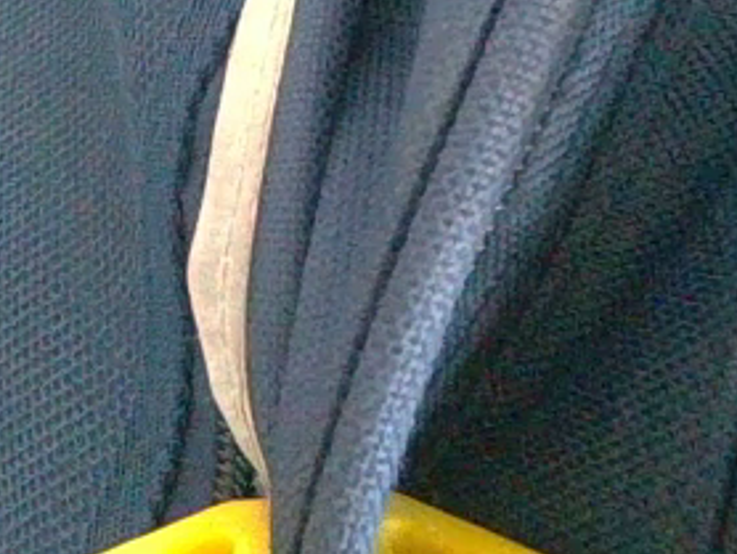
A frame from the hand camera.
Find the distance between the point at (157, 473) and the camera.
~10.3 centimeters
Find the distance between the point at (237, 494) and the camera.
~9.6 centimeters
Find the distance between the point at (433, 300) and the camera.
~7.0 centimeters
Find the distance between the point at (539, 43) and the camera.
~7.1 centimeters
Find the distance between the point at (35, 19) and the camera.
~11.8 centimeters
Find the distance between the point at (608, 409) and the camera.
~8.9 centimeters
